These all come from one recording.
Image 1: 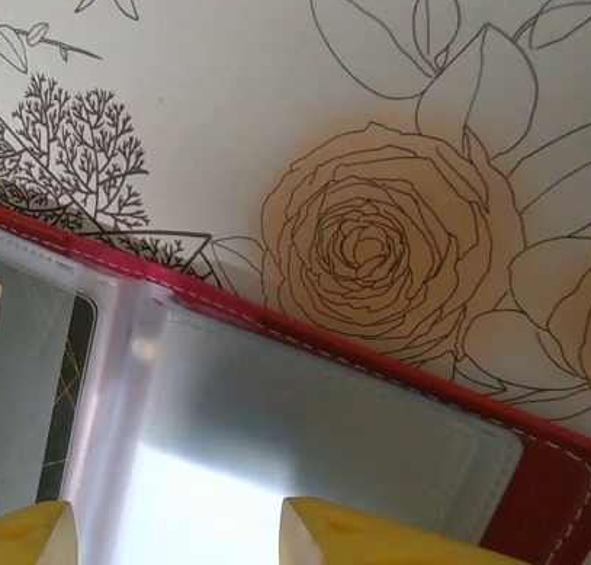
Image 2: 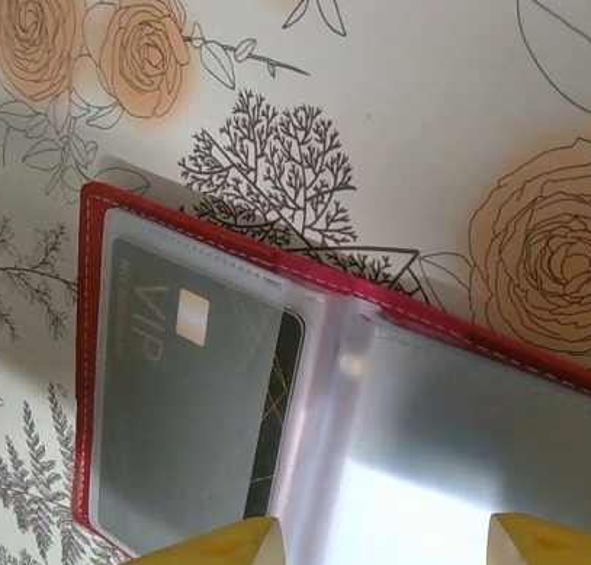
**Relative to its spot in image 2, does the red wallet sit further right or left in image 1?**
left

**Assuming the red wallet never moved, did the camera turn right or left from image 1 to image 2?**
left

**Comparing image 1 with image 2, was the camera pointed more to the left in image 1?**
no

